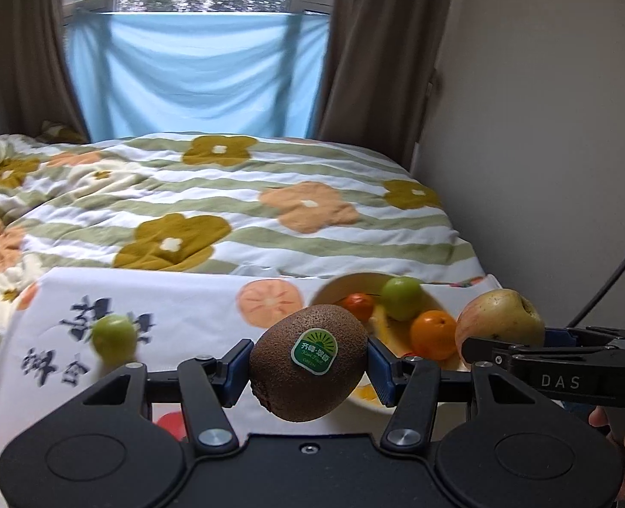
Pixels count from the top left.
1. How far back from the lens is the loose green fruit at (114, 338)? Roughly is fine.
259 millimetres
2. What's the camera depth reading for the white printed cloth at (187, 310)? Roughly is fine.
349 millimetres
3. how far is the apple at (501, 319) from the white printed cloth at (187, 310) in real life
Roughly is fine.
320 millimetres
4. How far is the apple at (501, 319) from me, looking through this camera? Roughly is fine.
178 millimetres
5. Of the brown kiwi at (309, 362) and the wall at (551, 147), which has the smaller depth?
The brown kiwi
